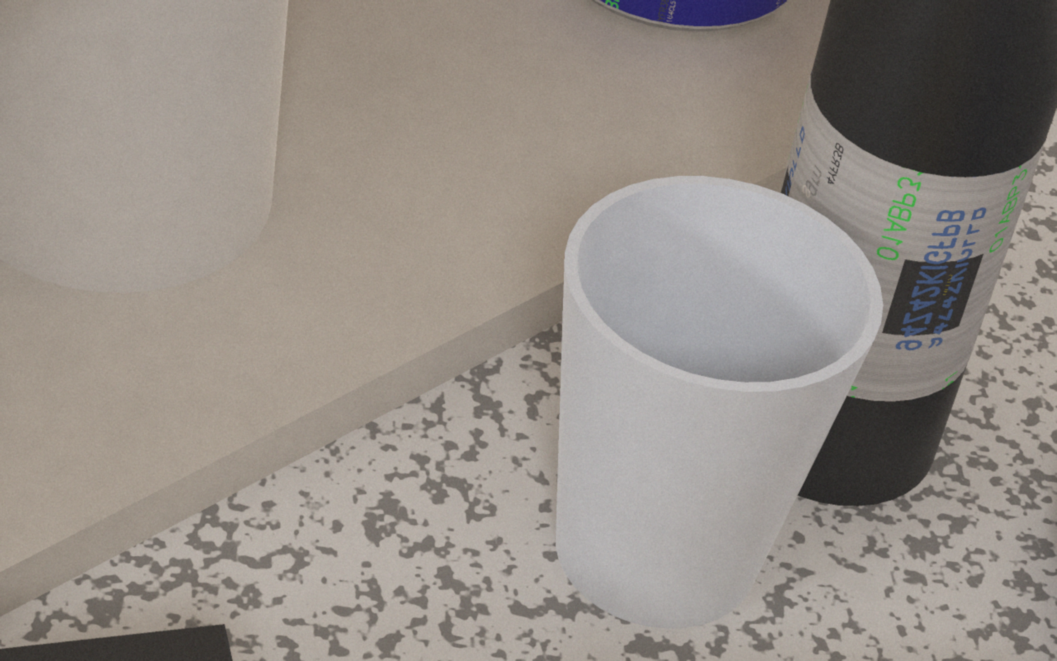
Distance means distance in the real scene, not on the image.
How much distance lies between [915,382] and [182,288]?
0.651ft

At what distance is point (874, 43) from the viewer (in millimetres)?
576

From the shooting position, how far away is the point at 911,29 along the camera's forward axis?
0.570 meters

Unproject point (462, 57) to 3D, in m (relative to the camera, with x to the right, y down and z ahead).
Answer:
(-0.021, -0.085, 0.764)

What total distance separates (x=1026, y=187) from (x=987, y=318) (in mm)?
127

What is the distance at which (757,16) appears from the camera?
791 mm

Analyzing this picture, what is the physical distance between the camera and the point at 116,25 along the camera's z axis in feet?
1.984

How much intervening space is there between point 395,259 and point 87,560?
132 mm

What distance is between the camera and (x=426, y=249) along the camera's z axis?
0.695m

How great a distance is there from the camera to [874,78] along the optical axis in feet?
1.898

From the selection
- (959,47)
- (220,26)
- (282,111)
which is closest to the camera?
(959,47)

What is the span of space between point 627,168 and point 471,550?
0.151m

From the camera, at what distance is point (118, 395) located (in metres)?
0.636

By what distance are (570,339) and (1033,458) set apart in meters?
0.175

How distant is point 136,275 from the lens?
2.170ft

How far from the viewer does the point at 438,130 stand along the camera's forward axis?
735 millimetres

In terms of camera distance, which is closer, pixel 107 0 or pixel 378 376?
pixel 107 0

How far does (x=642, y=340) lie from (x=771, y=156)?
0.452 feet

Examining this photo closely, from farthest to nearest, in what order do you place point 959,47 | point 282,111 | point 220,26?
point 282,111 > point 220,26 > point 959,47

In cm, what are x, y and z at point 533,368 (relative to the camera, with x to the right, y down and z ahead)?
(0.2, 1.1, 68.8)

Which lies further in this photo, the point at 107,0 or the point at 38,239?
the point at 38,239

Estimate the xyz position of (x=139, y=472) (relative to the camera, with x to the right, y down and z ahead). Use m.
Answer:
(-0.097, 0.036, 0.617)

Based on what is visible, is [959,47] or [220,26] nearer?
[959,47]
